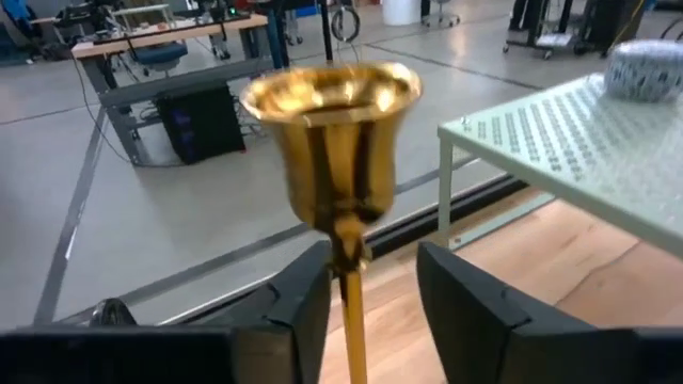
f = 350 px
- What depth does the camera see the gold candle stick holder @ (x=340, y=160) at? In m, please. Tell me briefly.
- Approximately 0.08 m.
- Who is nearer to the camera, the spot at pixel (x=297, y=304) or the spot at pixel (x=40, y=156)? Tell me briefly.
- The spot at pixel (x=297, y=304) is in front.
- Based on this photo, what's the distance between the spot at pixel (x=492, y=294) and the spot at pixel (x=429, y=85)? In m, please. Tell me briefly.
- It's about 3.54 m.
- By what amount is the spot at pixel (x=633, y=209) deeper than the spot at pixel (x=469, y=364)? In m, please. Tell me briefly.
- I'd say 0.13 m.
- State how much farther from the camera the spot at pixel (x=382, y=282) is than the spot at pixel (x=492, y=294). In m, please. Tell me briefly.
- 0.32 m, approximately.
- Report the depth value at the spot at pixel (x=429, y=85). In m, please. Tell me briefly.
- It's 3.34 m away.
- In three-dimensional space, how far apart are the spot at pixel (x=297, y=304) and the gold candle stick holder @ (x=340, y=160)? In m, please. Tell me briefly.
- Estimated: 0.03 m.
